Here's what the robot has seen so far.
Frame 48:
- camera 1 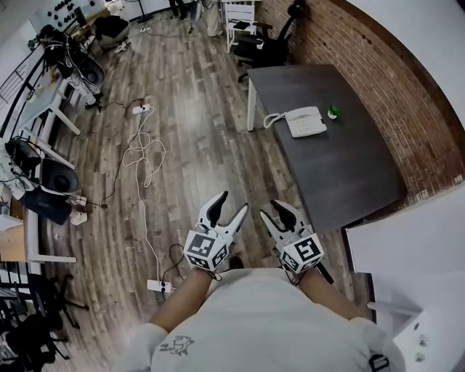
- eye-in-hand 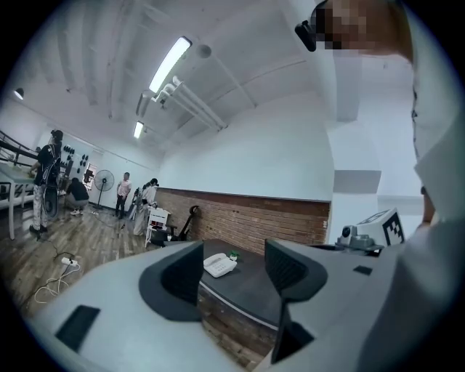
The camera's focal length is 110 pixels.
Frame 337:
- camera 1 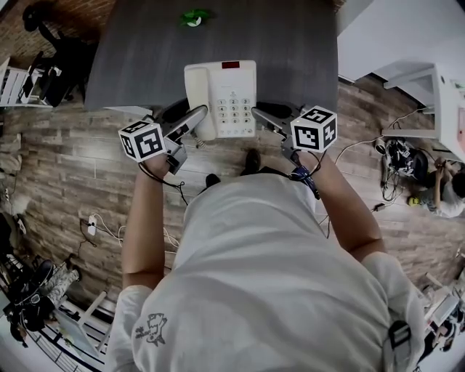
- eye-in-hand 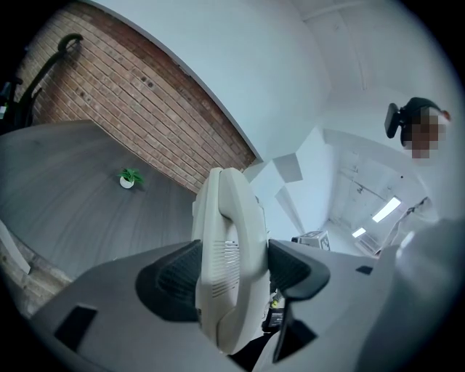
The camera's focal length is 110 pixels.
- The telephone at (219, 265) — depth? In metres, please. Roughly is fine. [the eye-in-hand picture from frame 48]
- 0.7 m
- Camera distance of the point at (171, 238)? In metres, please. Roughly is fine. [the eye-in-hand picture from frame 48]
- 1.6 m
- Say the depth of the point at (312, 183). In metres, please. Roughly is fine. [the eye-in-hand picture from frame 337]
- 1.6 m
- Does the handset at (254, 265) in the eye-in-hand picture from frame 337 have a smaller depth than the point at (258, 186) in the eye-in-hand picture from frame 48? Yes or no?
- yes
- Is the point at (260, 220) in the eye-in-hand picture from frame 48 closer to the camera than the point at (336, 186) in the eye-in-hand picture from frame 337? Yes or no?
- yes
